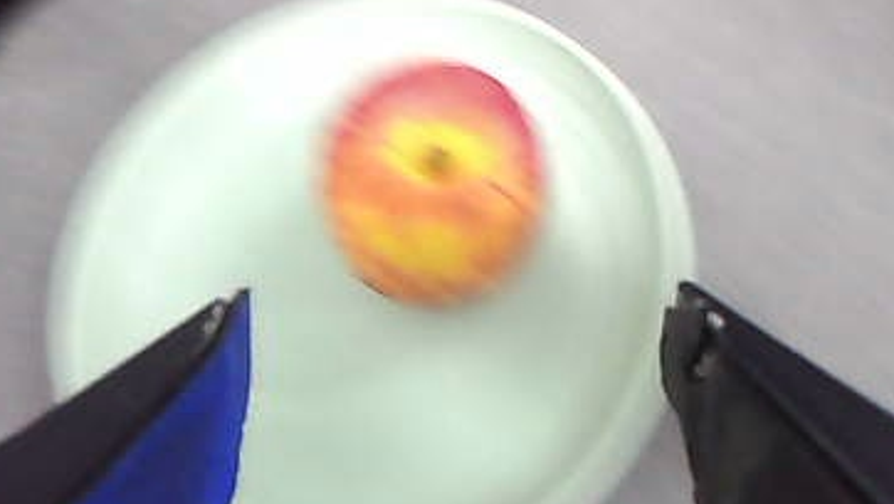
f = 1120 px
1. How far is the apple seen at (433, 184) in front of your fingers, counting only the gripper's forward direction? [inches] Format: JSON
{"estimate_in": 6.7}
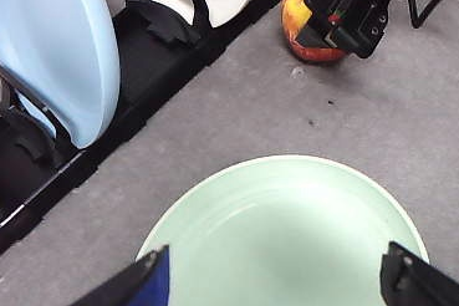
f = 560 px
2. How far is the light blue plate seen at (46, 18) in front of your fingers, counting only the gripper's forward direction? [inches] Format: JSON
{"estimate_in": 13.9}
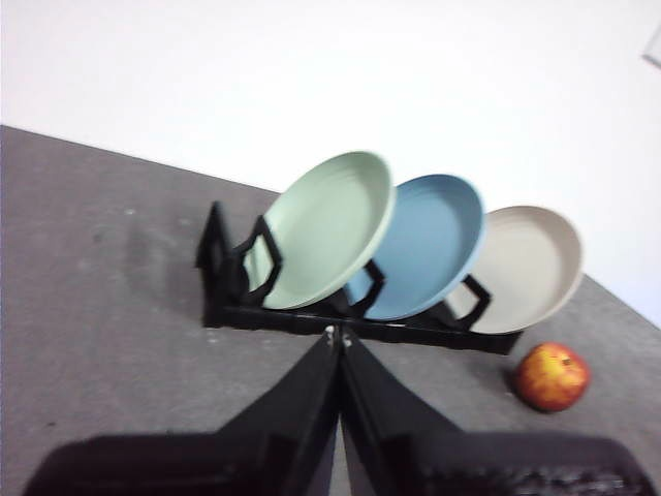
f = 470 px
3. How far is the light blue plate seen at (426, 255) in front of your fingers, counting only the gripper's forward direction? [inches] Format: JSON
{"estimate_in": 15.1}
